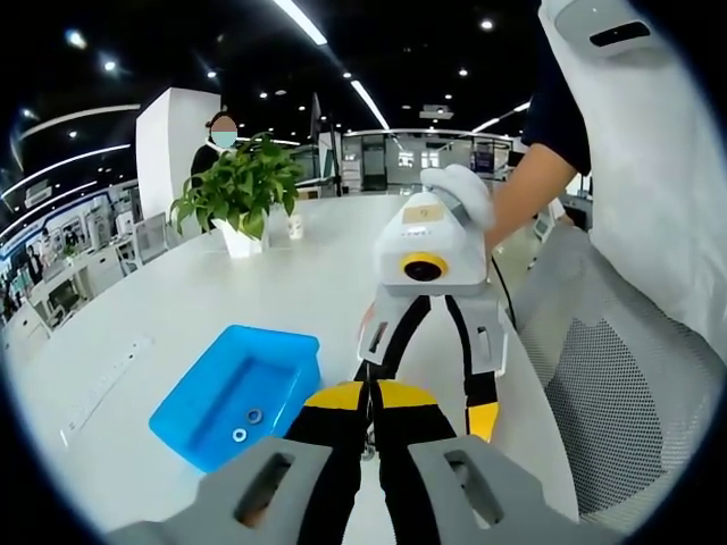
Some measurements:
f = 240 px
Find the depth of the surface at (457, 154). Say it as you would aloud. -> One hundred ninety-eight inches.
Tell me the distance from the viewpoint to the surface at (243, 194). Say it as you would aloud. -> Twenty inches.
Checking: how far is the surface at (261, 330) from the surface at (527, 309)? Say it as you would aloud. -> Fourteen inches.
